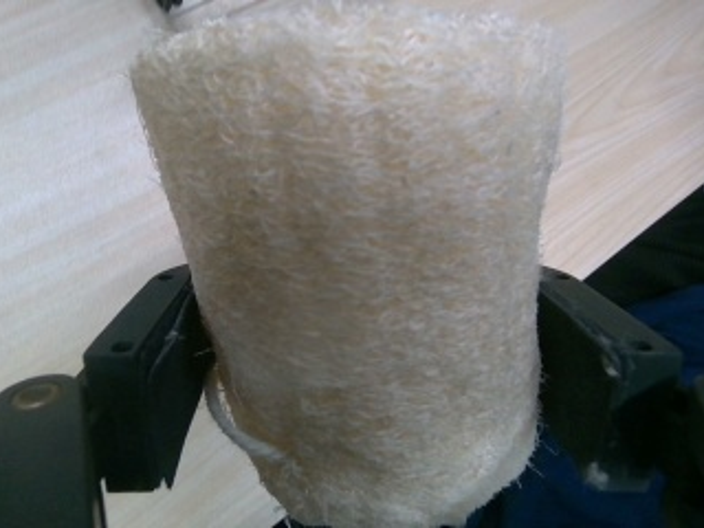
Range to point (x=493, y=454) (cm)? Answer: 7.4cm
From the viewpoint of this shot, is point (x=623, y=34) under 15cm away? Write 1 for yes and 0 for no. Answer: 0
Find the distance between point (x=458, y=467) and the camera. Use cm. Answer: 7.1cm
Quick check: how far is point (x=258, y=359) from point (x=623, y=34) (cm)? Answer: 30.2cm
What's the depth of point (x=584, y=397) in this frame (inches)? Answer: 3.0in
